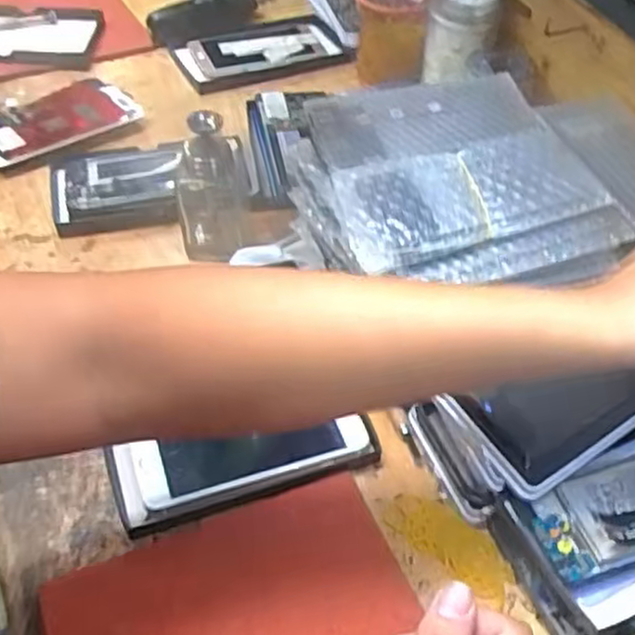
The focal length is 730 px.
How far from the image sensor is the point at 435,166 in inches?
20.08

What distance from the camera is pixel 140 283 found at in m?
0.349

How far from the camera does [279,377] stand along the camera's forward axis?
348mm

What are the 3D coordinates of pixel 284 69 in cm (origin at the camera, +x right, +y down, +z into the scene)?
(-3.1, -27.7, 84.6)

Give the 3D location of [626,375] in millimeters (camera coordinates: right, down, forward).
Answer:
(203, 38, 453)

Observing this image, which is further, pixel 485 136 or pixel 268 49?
pixel 268 49

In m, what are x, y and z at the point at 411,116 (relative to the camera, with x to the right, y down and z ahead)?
(0.074, -0.151, 0.555)

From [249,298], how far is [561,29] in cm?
47.9

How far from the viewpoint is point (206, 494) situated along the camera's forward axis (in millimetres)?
482

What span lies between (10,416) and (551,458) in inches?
11.76

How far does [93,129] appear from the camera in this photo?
29.96 inches

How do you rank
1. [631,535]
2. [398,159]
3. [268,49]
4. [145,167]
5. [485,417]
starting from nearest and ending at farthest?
1. [631,535]
2. [485,417]
3. [398,159]
4. [145,167]
5. [268,49]

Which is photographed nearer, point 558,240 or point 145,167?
point 558,240

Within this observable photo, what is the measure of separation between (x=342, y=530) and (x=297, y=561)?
36 mm

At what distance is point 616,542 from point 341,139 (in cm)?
33.6

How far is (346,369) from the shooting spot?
349 mm

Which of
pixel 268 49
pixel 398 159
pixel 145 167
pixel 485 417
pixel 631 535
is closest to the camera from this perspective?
pixel 631 535

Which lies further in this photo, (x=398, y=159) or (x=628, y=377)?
(x=398, y=159)

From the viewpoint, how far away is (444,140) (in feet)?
1.753

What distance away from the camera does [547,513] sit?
0.428 meters

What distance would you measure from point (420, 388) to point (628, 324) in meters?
0.106

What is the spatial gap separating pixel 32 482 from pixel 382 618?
24.6cm

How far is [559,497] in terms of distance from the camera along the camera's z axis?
0.431m
